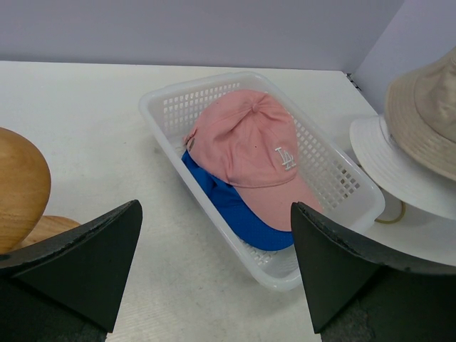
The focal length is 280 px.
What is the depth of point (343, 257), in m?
0.083
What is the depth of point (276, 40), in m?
0.704
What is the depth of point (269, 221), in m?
0.423
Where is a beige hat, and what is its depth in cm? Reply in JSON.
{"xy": [420, 106], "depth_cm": 41.1}
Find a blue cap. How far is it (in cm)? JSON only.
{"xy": [246, 224], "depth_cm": 42.9}
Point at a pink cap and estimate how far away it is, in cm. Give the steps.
Position in the image: (241, 139)
Edges: (207, 107), (319, 204)
Apparent size = √((319 − 207)² + (204 − 107)²) = 148 px
True size ≈ 24.6 cm
Distance = focal length × true size ÷ apparent size = 280 × 24.6 ÷ 148 = 46.5 cm
